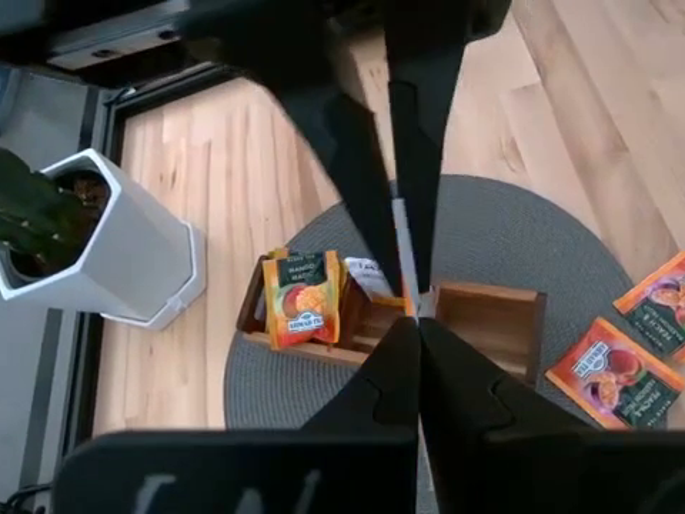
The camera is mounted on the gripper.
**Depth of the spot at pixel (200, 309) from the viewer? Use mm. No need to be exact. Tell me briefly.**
Somewhere near 496 mm.

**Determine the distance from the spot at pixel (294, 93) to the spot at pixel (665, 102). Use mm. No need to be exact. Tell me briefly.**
They're about 453 mm apart.

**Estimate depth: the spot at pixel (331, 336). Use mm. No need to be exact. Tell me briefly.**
The camera is 373 mm from the spot at pixel (331, 336).

